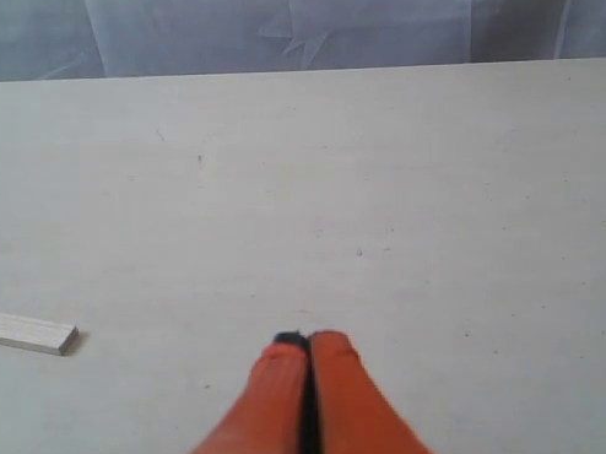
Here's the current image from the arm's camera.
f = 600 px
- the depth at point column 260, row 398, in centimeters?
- 8.9 centimeters or so.
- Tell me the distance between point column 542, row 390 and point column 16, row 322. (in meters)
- Straight line: 0.307 meters.
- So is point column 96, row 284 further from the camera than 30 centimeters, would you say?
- Yes
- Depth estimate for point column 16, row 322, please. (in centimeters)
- Looks like 37.6 centimeters.
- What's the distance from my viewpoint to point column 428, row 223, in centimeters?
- Point column 428, row 223 sits about 43.5 centimeters away.
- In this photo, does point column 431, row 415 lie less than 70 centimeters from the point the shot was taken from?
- Yes
